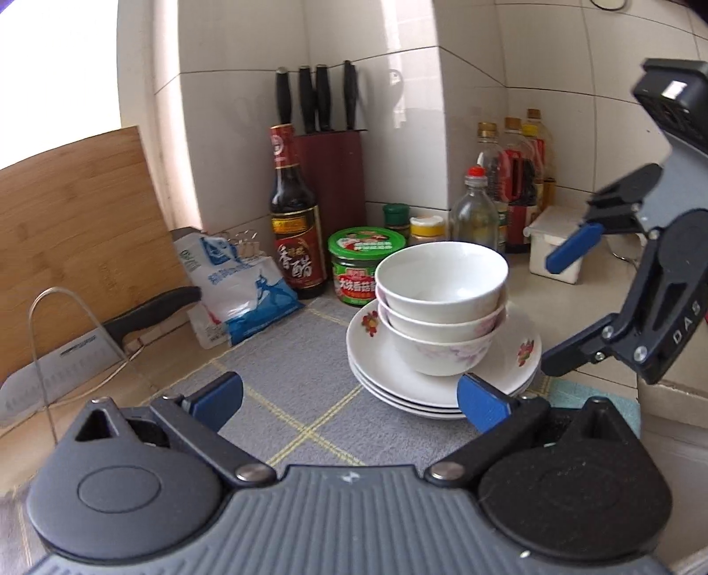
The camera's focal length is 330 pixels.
In this image, the depth of the spot at pixel (269, 450) is roughly 0.246 metres.
Of the spot at pixel (555, 68) and the spot at pixel (513, 520), the shallower in depth is the spot at pixel (513, 520).
The spot at pixel (428, 364) is at a depth of 0.259 metres.
Relative to the camera, the spot at pixel (271, 71) sits at a depth of 0.446 metres.
In this image, the depth of the spot at pixel (586, 64) is roughly 0.481 metres.
The vector from the spot at pixel (586, 64) to the spot at pixel (555, 68) has a length of 0.088 metres.
The Euclidean distance from the spot at pixel (428, 364) to the spot at pixel (271, 71) measures 0.507 metres.
